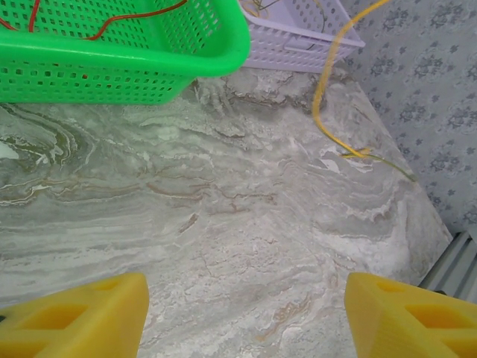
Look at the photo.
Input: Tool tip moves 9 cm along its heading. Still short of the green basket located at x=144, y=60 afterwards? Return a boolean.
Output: True
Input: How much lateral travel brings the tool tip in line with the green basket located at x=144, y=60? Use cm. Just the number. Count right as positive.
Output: -6.3
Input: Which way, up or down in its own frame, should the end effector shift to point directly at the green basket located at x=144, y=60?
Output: up
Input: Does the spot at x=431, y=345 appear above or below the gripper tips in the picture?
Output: Below
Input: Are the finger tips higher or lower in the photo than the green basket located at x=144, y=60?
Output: Lower
